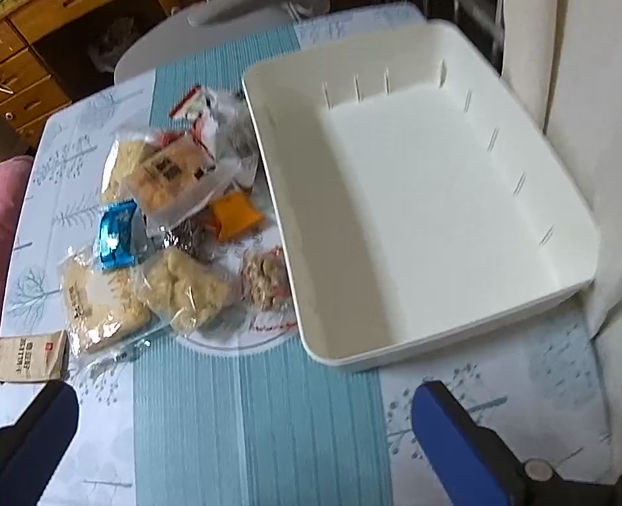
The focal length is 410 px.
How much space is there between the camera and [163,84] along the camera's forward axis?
0.55 metres

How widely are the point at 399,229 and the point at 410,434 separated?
18.6cm

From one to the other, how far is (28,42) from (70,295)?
4.026 feet

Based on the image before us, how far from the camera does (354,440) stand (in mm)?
305

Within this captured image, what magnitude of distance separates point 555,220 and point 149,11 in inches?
70.29

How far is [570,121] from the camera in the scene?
270mm

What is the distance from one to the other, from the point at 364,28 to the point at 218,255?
1.325ft

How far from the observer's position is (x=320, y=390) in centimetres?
32.8

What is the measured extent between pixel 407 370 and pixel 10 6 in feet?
4.94

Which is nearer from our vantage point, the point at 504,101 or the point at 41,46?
the point at 504,101

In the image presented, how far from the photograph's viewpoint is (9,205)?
730mm

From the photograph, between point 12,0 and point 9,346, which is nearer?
point 9,346

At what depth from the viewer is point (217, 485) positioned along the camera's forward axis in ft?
0.98

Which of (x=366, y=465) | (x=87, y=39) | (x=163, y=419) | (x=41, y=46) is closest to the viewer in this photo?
(x=366, y=465)

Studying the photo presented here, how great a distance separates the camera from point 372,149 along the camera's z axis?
42.8cm

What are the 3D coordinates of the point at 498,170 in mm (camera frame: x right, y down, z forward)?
(201, -86, 391)

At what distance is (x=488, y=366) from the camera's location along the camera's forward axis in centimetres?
31.5

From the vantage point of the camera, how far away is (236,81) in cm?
52.2

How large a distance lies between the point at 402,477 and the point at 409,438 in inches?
1.29

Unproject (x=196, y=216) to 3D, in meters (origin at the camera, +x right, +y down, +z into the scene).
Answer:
(-0.116, -0.037, 0.398)

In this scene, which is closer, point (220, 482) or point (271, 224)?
point (220, 482)

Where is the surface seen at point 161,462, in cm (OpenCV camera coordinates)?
(-13.0, 19.2, 31.3)

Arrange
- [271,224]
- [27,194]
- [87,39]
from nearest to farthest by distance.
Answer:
[271,224], [27,194], [87,39]
